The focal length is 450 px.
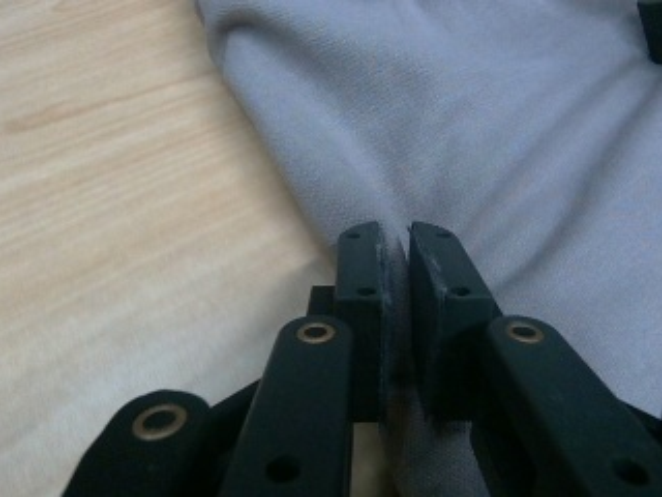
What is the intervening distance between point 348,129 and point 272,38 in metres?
0.048

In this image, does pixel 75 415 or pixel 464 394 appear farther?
pixel 75 415

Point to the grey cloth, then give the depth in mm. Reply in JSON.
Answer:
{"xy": [534, 156], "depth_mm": 119}

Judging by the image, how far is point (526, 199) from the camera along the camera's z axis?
0.110 m

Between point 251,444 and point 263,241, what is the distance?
2.91 inches

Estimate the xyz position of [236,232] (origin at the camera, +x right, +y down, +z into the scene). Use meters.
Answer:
(-0.025, -0.004, 0.123)

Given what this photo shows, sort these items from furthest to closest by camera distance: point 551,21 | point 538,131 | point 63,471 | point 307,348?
point 551,21 > point 538,131 > point 63,471 > point 307,348

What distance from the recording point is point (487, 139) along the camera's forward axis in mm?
123

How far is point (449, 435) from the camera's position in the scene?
81mm

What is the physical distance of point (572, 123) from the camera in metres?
0.129

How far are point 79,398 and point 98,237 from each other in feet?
0.139

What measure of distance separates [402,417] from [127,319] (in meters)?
0.070

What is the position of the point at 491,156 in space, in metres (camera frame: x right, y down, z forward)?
(0.043, -0.025, 0.119)

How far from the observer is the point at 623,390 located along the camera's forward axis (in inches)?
3.36

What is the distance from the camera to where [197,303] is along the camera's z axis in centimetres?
11.2

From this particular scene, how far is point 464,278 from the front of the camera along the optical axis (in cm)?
7.9

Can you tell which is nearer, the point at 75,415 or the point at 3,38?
the point at 75,415

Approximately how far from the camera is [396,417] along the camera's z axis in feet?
0.278
